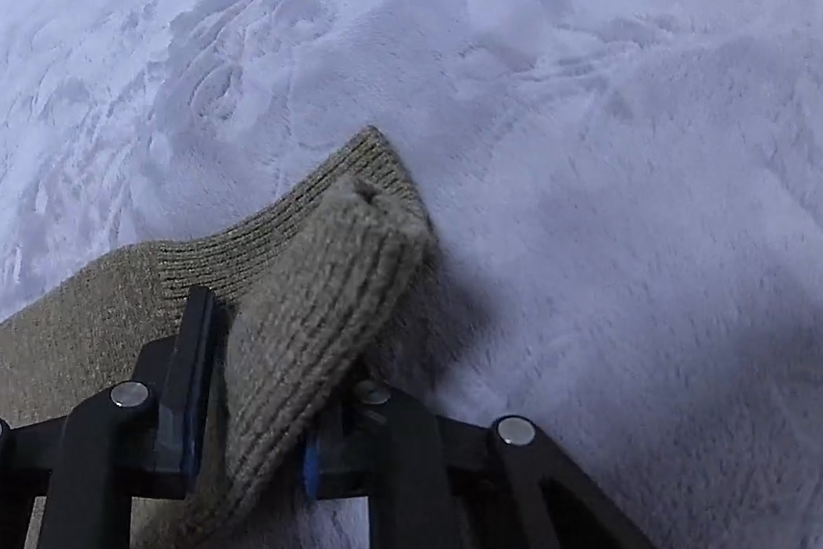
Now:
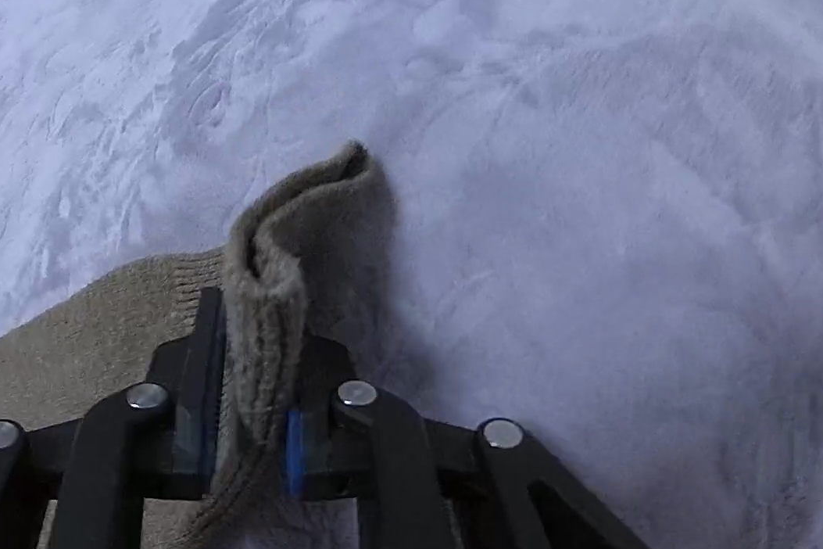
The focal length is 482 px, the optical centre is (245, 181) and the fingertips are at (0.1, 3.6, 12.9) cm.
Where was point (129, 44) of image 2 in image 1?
[122, 16]
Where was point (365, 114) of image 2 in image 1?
[415, 121]
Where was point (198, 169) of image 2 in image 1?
[207, 174]
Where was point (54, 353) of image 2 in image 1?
[24, 359]
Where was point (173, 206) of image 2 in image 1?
[175, 219]
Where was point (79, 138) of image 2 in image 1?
[61, 120]
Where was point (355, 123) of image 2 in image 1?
[403, 133]
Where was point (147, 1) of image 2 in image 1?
out of view
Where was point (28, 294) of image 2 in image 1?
out of view
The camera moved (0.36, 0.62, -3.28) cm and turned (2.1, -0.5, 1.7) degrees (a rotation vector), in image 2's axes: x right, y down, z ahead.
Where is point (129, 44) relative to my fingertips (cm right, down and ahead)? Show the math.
In image 1: (122, 16)
Lens distortion: small
With the camera's turn undone = (122, 16) rotated by (-2.1, 0.5, -1.7) degrees = (123, 39)
Disparity in x = 123 - 129 = -6 px, too small to triangulate
Depth by eye: about 29.9 cm
Right of the camera: about -7.6 cm
Down from the camera: about -8.9 cm
Offset = (right, down, depth) - fingertips = (-7.6, -8.9, 29.9) - (0.1, 3.6, 12.9) = (-7.7, -12.5, 17.0) cm
Would the fingertips close on that exact spot? no
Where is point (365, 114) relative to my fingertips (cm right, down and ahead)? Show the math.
In image 1: (415, 121)
Lens distortion: small
With the camera's turn undone = (415, 121) rotated by (-2.1, 0.5, -1.7) degrees = (417, 134)
Disparity in x = 417 - 365 = 52 px
Pixels from centre = 417 - 245 = 172 px
Depth = (focal length * move right - pixels from centre * move ahead) / disparity = (482 * 0.36 - 172 * (-3.28)) / 52 = (173.52 - (-564.16)) / 52 = 737.68 / 52 = 14.2 cm
Right of the camera = (x - centre x) * depth / focal length = (365 - 245) * 14.2 / 482 = 3.5 cm
Down from the camera = (y - centre y) * depth / focal length = (114 - 181) * 14.2 / 482 = -2.0 cm
Offset = (right, down, depth) - fingertips = (3.5, -2.0, 14.2) - (0.1, 3.6, 12.9) = (3.4, -5.6, 1.3) cm
Would the fingertips close on that exact spot? no
